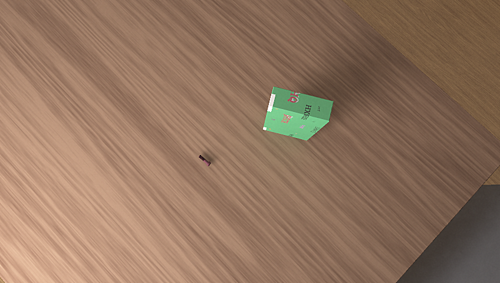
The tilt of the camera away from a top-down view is 8°.
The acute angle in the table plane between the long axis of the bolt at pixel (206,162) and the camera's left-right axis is 40°.
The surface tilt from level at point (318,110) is 0°.
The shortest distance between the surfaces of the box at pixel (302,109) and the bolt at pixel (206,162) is 12.0 cm.
